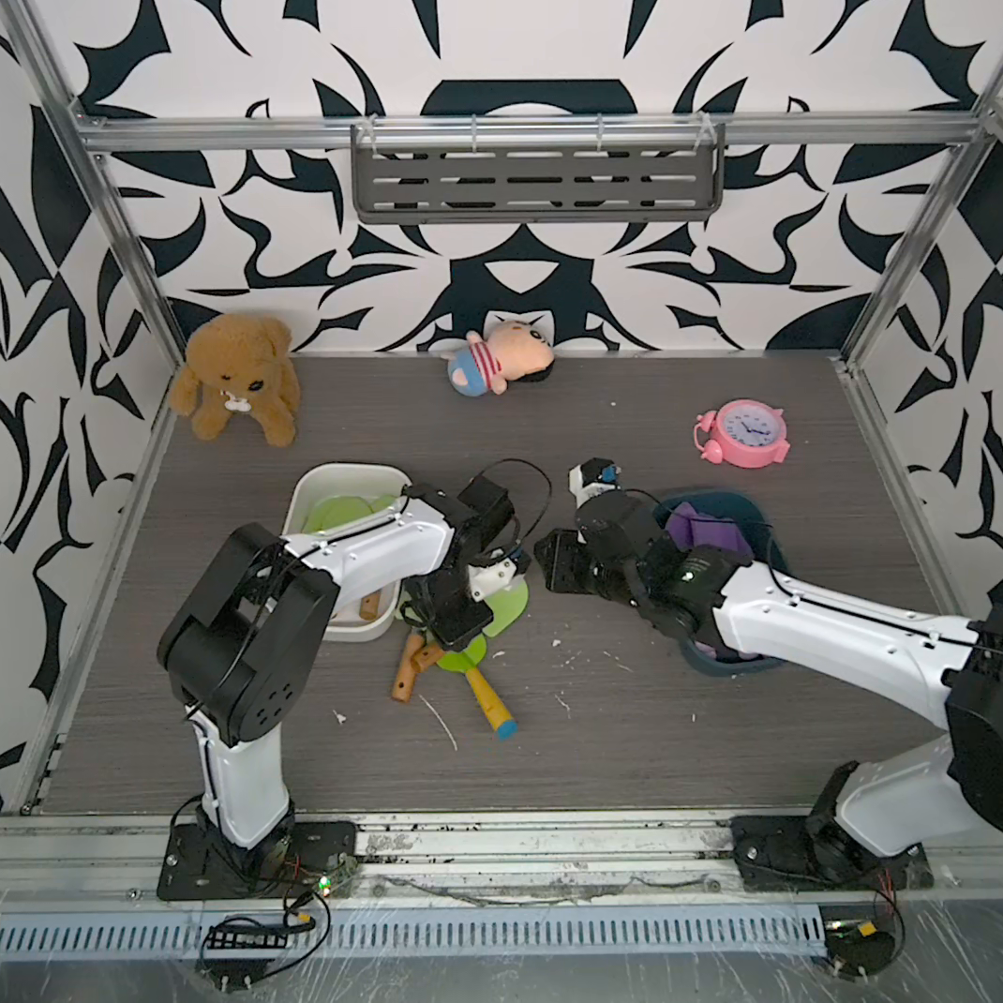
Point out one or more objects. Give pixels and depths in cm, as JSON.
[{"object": "purple scoop pink handle", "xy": [686, 529], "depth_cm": 95.7}, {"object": "brown teddy bear", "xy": [238, 363], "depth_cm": 97.1}, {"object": "black connector box", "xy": [854, 945], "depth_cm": 72.7}, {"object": "small plush doll", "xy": [516, 351], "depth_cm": 113.4}, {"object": "teal storage box", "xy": [764, 542], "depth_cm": 95.8}, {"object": "pink alarm clock", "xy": [743, 431], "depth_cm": 109.7}]
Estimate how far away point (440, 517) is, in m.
0.665
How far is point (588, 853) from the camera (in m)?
0.769
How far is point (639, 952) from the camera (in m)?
0.705
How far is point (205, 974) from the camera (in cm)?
68.9
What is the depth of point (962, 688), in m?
0.443
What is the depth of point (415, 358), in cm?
126.1
